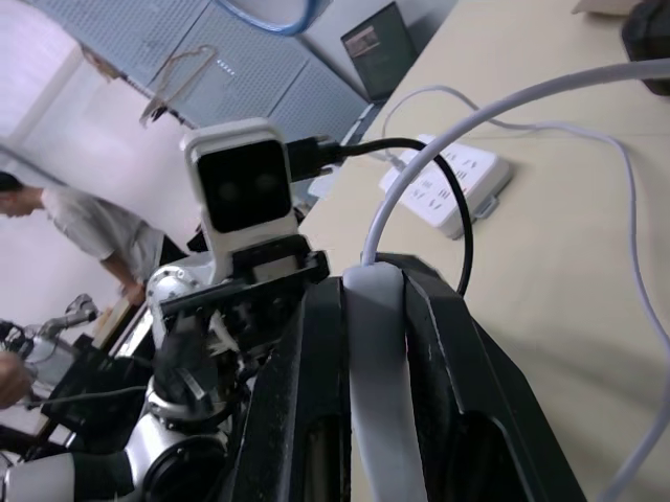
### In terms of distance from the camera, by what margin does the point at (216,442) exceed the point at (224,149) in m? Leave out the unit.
0.143

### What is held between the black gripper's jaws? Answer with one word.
Cable

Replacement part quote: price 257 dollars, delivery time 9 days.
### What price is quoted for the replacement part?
The quoted price is 257 dollars.

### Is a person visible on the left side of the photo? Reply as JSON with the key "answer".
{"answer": "yes"}

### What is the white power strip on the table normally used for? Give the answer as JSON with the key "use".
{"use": "supplying electricity to several devices from one outlet"}

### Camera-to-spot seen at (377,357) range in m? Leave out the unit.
0.090

